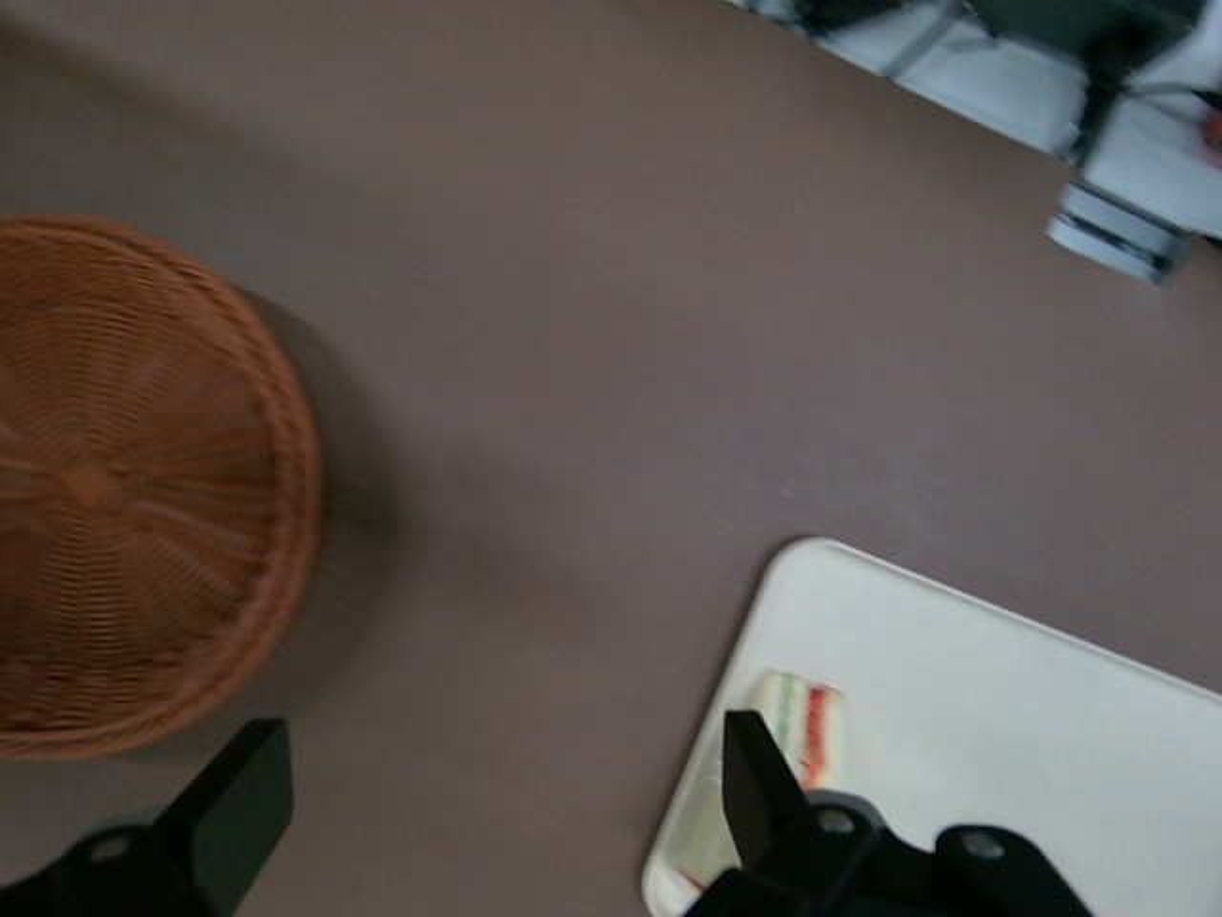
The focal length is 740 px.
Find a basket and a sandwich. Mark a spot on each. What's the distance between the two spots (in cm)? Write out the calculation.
Basket: at (132, 480), depth ≈ 43.6 cm
Sandwich: at (802, 719), depth ≈ 46.0 cm
Difference across the image ≈ 43.0 cm
Depth difference = 46.0 - 43.6 = 2.4 cm
Distance = √(difference across the image² + depth difference²) = √(43.0² + 2.4²) = 43.1 cm
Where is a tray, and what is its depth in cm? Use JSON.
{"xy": [991, 707], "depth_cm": 46.6}
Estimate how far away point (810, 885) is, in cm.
9.0
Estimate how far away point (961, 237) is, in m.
0.462
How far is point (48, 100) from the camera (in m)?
0.446
